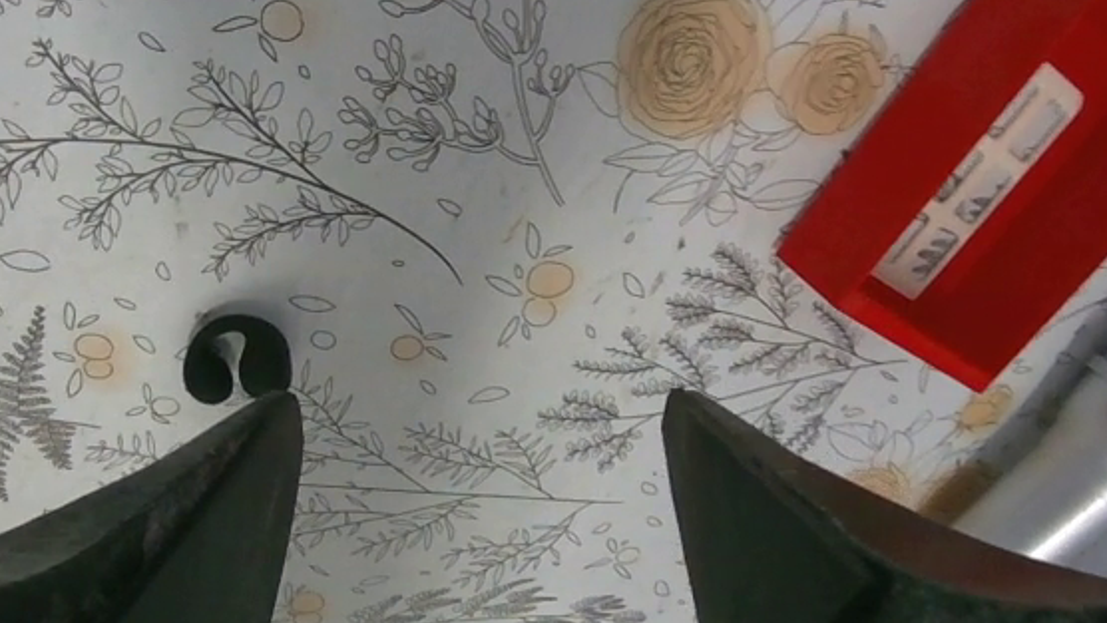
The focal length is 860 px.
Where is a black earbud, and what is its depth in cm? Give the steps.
Pixel: (263, 363)
Edge pixels: (183, 365), (289, 348)
Span in the image = √((289 - 183)² + (365 - 348)²) = 107 px
True span ≈ 2.7 cm
Distance = focal length × true span / span in the image = 860 × 2.7 / 107 = 21.7 cm
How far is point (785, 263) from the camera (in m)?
0.235
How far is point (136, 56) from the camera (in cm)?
18.1
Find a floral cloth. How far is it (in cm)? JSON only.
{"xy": [417, 82], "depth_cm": 19.7}
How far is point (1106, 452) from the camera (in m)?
0.270
